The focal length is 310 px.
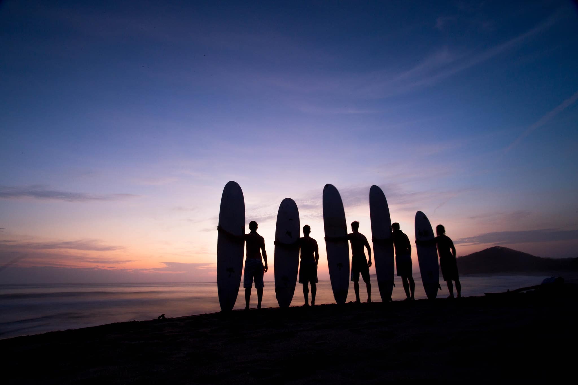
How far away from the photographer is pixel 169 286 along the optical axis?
48500mm

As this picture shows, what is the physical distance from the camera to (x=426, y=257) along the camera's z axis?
792cm

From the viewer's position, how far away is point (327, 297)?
14906 mm

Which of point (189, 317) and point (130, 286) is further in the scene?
point (130, 286)

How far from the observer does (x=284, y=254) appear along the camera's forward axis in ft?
23.7

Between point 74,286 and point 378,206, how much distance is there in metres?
57.0

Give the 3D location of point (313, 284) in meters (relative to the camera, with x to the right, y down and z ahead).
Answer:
(0.48, 1.83, 6.27)

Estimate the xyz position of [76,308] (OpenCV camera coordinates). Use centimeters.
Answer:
(-868, 476, 1283)

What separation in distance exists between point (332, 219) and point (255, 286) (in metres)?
2.75

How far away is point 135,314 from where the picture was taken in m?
10.6

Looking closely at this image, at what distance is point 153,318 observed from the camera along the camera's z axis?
9.56 meters

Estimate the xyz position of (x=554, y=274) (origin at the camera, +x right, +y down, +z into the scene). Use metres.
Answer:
(27.33, 8.48, 32.34)

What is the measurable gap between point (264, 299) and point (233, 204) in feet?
34.2

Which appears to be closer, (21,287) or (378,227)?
(378,227)

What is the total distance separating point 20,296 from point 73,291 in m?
7.82

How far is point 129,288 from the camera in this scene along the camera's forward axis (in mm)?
39281

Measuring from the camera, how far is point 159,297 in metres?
19.3

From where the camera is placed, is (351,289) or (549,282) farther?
(351,289)

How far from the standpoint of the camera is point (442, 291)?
1636 cm

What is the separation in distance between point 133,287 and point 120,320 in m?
35.8

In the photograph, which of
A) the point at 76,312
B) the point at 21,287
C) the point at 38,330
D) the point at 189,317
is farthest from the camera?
the point at 21,287

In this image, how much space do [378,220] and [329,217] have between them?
1.28 metres

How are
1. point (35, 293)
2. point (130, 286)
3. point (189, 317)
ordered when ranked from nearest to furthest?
1. point (189, 317)
2. point (35, 293)
3. point (130, 286)
